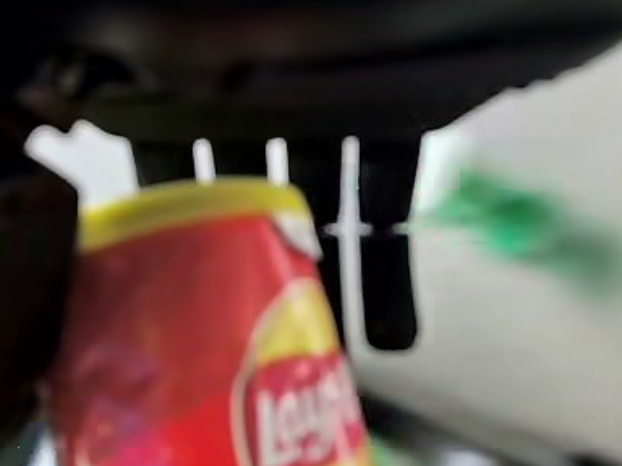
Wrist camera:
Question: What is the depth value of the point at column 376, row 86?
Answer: That's 2.7 inches.

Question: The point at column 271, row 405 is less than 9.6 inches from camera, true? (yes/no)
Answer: yes

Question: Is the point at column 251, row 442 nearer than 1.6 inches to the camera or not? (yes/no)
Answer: no

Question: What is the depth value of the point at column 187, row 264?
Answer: Close to 3.5 inches.

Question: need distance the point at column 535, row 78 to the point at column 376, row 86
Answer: Best guess: 0.9 inches.

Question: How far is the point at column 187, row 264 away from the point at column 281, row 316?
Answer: approx 0.8 inches

